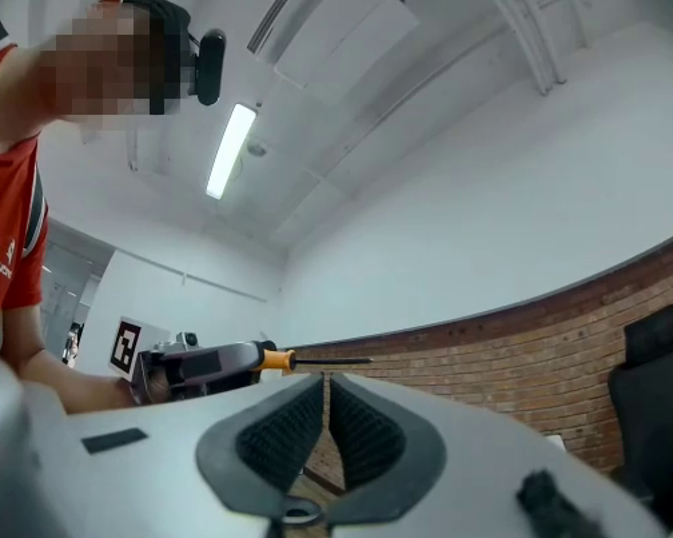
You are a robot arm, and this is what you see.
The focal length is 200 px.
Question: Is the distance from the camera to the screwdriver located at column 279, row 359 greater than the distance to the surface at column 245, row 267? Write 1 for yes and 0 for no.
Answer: 0

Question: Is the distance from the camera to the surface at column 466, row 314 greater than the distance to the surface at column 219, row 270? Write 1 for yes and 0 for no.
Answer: 0

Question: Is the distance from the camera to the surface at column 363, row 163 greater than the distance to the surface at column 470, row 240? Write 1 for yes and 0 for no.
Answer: 1

